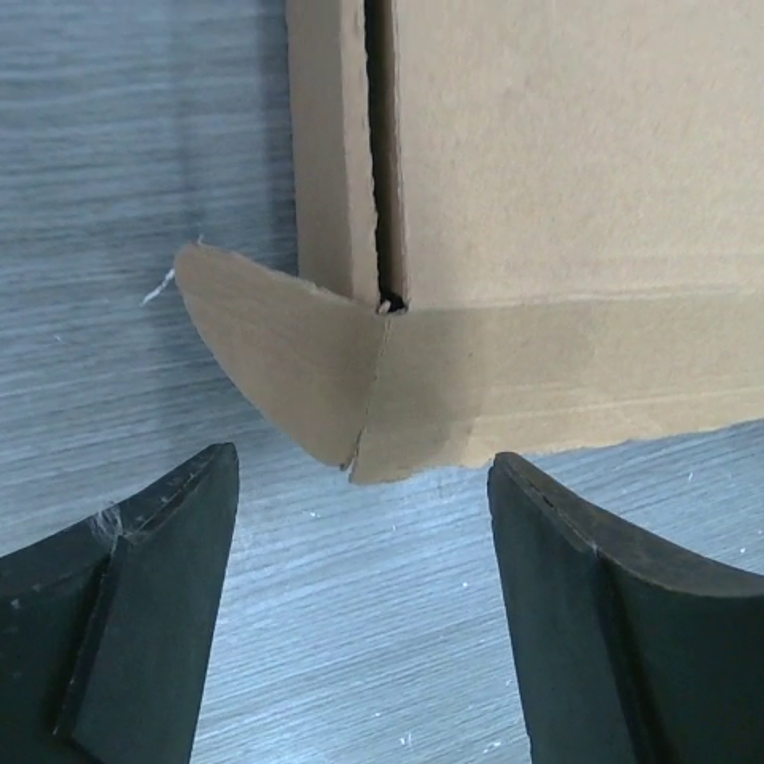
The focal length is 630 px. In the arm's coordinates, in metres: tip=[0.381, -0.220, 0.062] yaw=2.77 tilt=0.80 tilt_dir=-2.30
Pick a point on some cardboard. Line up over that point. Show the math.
Cardboard: pixel (611, 198)
Where the gripper would land: (357, 455)
Gap right in the image ≈ 0.055 m
Gap up in the image ≈ 0.061 m
Image right, in the arm's axes = (cos(yaw), sin(yaw)) = (cos(2.77), sin(2.77)) = (-0.932, 0.363)
Image up, in the arm's axes = (-sin(yaw), cos(yaw)) = (-0.363, -0.932)
Move = gap right × image right + gap up × image up = 0.055 × (-0.932, 0.363) + 0.061 × (-0.363, -0.932) = (-0.073, -0.037) m
Goal = tip + move = (0.381, -0.220) + (-0.073, -0.037) = (0.308, -0.257) m
Length of the move = √((-0.073)² + (-0.037)²) = 0.082 m
Lined up already (within 0.02 m)? 0.082 ≥ 0.02, so no
